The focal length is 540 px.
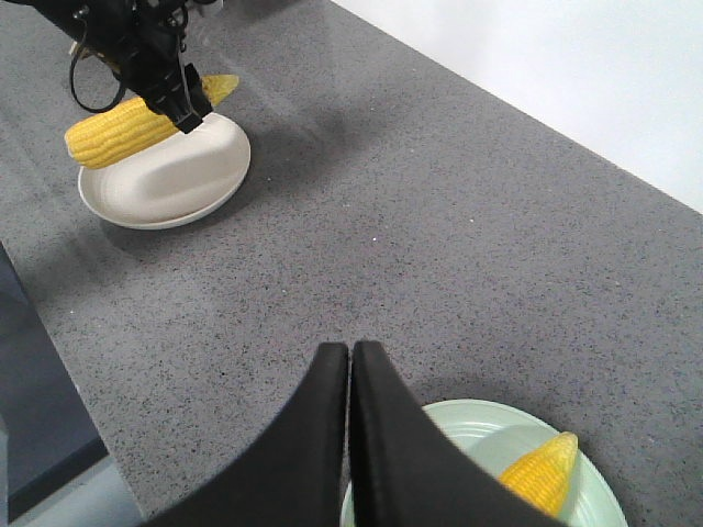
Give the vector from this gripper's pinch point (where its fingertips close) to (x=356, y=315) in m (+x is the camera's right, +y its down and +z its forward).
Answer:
(0.005, 0.035, 0.384)

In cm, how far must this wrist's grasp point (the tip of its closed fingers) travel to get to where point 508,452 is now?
33.8

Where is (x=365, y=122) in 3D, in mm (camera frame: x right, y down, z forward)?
(17, -154, 683)

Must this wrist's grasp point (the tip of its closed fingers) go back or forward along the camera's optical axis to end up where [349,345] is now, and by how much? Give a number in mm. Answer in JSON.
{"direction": "forward", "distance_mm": 363}

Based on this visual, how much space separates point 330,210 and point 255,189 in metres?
0.092

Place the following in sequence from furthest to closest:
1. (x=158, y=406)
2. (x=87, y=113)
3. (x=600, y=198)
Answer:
1. (x=87, y=113)
2. (x=600, y=198)
3. (x=158, y=406)

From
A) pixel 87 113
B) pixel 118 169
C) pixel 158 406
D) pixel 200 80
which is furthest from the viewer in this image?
pixel 87 113

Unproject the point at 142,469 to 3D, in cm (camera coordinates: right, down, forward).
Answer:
(-16.1, 17.3, 42.3)

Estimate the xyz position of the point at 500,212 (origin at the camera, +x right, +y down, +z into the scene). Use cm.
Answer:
(15.8, -3.5, 57.9)

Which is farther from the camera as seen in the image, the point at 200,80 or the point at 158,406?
the point at 200,80

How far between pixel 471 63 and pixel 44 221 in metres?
0.544

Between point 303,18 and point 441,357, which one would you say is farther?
point 303,18

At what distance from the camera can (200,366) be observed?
477 mm

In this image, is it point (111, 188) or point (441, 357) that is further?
point (111, 188)

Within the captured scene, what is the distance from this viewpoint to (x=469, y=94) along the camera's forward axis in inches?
27.98

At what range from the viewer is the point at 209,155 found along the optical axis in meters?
0.643

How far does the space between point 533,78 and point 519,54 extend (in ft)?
0.107

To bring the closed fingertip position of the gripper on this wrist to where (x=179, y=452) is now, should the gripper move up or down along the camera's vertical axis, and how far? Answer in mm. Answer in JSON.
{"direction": "down", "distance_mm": 133}

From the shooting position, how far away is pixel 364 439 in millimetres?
88

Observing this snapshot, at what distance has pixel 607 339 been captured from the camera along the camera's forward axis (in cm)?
47.8

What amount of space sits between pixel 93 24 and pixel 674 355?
53.5 cm

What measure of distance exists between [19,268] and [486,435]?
0.476 m

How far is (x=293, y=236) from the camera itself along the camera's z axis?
56.9 cm

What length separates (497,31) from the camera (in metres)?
0.650

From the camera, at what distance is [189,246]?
1.855 ft

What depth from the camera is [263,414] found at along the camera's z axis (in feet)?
1.467

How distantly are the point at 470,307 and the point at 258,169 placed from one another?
0.293 meters
